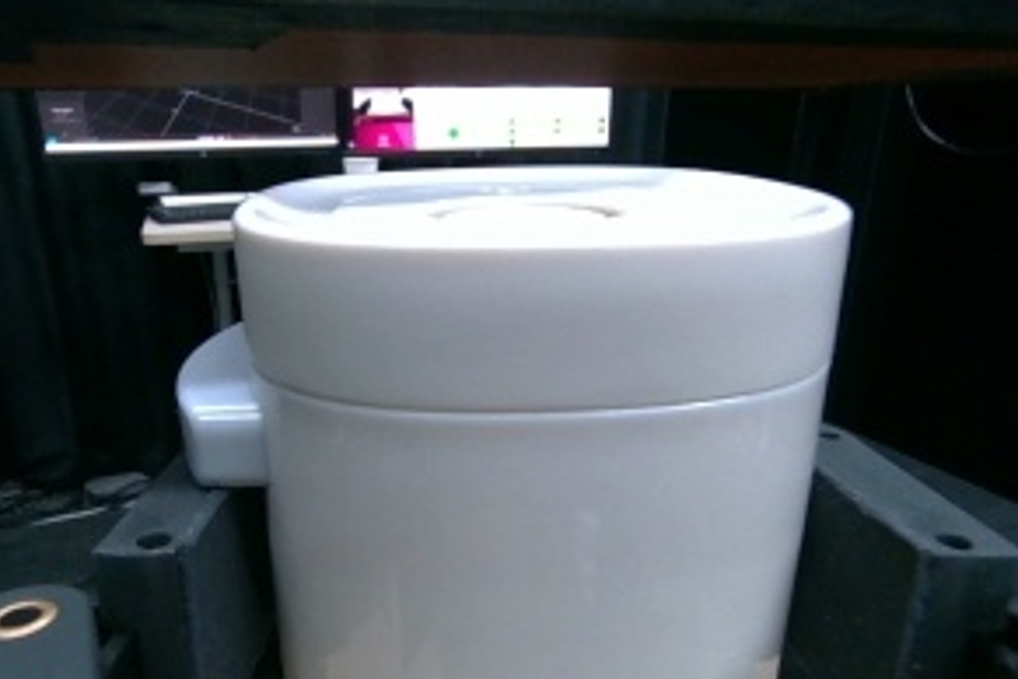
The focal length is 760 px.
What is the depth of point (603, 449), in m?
0.066
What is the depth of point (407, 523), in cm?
7.0
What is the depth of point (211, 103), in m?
1.565
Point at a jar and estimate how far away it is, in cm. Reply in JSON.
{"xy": [536, 474], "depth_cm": 6.7}
